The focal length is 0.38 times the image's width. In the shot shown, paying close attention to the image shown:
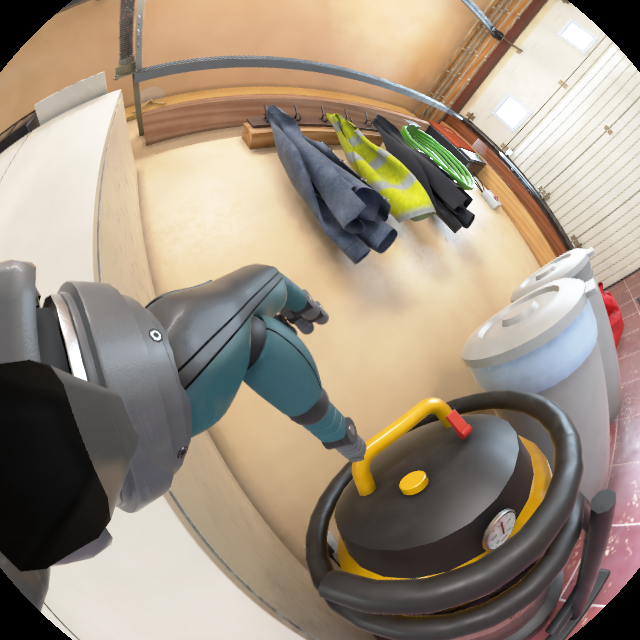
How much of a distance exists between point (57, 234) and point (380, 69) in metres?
2.60

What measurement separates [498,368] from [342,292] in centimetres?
49.2

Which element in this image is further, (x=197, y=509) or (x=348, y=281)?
(x=348, y=281)

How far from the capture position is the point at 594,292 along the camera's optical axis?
257 millimetres

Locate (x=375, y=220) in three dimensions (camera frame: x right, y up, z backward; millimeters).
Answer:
(170, 305, -693)

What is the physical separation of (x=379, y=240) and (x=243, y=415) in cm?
60.5

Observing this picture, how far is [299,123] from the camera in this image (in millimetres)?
906

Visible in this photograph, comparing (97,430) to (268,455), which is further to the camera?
(268,455)

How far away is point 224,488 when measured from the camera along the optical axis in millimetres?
339

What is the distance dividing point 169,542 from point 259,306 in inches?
9.53

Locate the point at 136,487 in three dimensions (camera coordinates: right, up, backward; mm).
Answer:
(-37, -34, -31)

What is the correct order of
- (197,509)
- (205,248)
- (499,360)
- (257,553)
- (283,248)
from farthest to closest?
1. (283,248)
2. (205,248)
3. (499,360)
4. (257,553)
5. (197,509)

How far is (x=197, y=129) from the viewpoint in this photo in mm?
831

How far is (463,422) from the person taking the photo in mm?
244

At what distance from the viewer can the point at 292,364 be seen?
93 mm

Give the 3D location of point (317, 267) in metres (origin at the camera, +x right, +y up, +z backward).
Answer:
(-0.008, 0.164, -0.752)

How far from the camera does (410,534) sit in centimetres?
16.1

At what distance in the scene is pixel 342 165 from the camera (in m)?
0.69

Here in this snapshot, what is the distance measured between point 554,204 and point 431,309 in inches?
77.38

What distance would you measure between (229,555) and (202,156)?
4.003 feet

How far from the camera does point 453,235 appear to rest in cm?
109.5

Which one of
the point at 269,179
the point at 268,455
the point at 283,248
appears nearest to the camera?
the point at 268,455

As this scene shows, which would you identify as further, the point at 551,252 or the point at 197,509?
the point at 551,252
